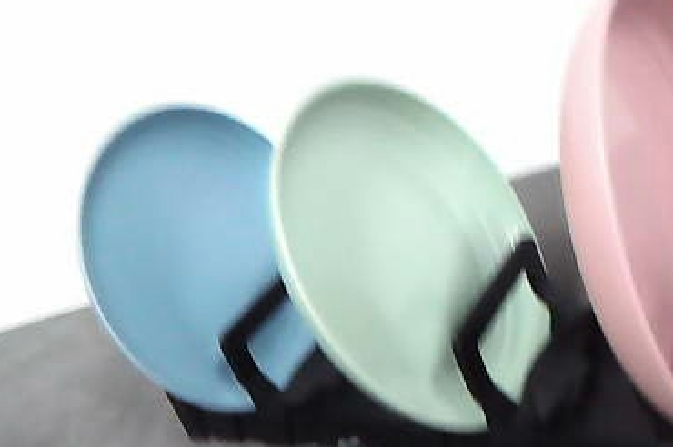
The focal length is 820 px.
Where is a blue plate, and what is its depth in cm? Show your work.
Location: (177, 235)
Opposite edges: (170, 108), (188, 400)
Apparent span = sqrt((188 - 170)^2 + (400 - 108)^2) = 293 px
Actual span: about 18.7 cm
Distance = focal length * actual span / apparent span = 820 * 18.7 / 293 = 52.3 cm
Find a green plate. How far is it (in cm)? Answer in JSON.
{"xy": [399, 220], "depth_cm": 48.0}
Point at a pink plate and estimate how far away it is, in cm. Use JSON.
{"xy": [662, 193], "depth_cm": 40.0}
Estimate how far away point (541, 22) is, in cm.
69.0
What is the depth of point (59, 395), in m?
0.698
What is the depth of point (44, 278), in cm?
87.1
